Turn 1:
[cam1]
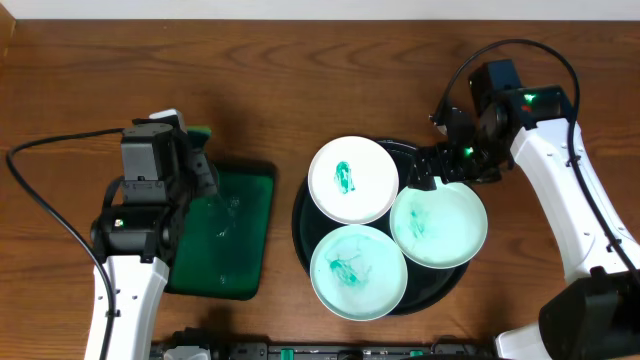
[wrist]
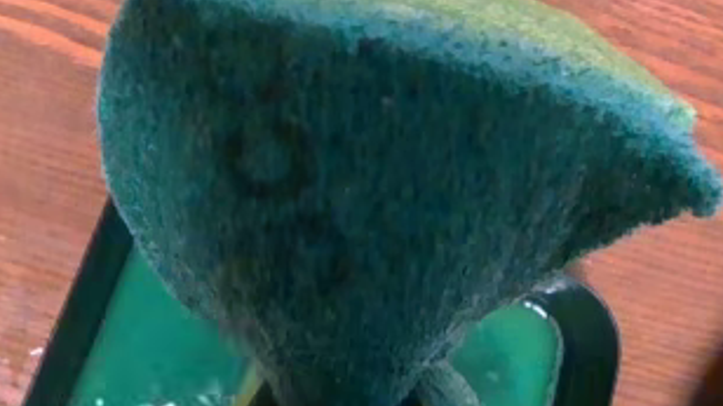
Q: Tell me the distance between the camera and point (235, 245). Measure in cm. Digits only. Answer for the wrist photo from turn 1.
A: 8.1
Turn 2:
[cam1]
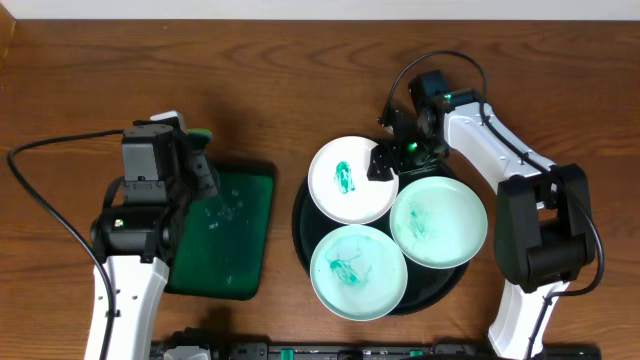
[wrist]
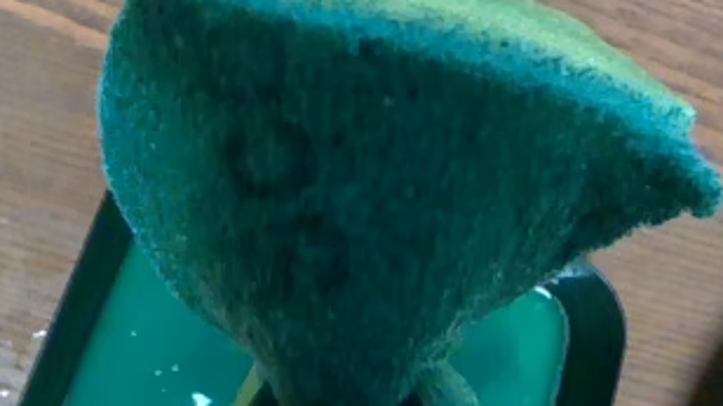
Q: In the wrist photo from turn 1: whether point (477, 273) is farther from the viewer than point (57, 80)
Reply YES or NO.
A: NO
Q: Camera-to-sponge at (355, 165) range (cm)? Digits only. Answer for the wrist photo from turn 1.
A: 7.7
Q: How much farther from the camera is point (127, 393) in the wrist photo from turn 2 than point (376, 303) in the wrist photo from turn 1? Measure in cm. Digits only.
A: 20.2
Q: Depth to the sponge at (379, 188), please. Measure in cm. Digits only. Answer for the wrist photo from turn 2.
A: 7.3
